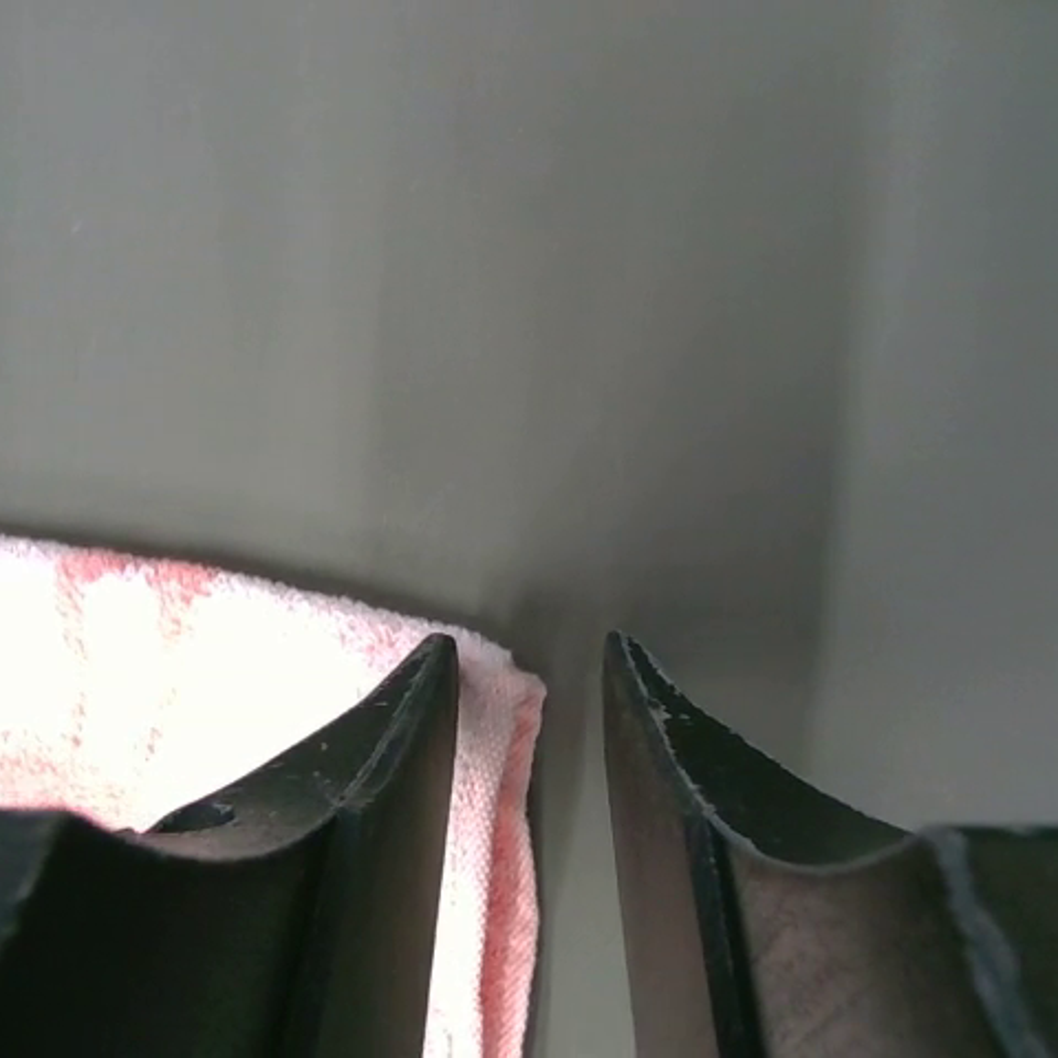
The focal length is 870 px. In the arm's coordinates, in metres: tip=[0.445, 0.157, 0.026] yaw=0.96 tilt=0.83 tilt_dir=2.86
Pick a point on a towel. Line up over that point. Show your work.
Towel: at (69, 664)
Going straight down, the gripper lands at: (542, 645)
Error right in the image ≈ -0.103 m
Error up in the image ≈ -0.011 m
Image right, in the arm's axes = (cos(yaw), sin(yaw)) = (cos(0.96), sin(0.96)) = (0.574, 0.819)
Image up, in the arm's axes = (-sin(yaw), cos(yaw)) = (-0.819, 0.574)
Move = error right · image right + error up · image up = -0.103 · (0.574, 0.819) + (-0.011) · (-0.819, 0.574) = (-0.050, -0.091) m
New position = tip + move = (0.445, 0.157) + (-0.050, -0.091) = (0.395, 0.066) m
Distance to move = √((-0.050)² + (-0.091)²) = 0.104 m
Lined up before moving (within 0.02 m)? 0.104 ≥ 0.02, so no
